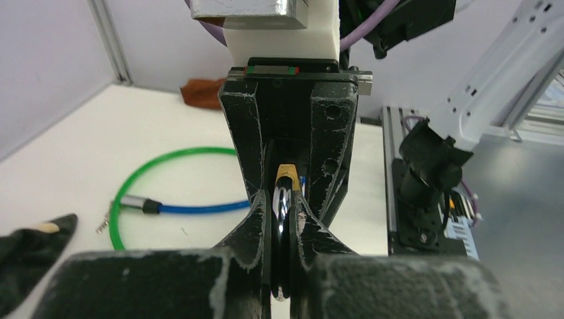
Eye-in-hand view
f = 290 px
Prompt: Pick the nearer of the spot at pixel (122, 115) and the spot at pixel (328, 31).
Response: the spot at pixel (328, 31)

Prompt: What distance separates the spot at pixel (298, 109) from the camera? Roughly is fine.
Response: 16 cm

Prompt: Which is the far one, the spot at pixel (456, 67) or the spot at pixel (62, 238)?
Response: the spot at pixel (456, 67)

